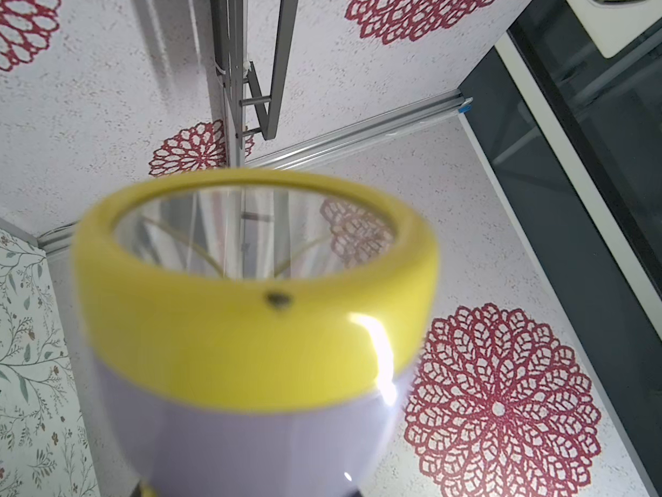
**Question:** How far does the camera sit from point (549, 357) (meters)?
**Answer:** 0.796 meters

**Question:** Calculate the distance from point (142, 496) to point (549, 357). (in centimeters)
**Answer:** 86.7 centimeters

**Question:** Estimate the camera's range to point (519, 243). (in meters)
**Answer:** 0.846 meters

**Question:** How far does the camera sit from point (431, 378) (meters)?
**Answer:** 0.740 meters

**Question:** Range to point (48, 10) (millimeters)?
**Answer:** 298 millimeters

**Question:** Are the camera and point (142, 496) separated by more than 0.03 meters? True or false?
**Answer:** True

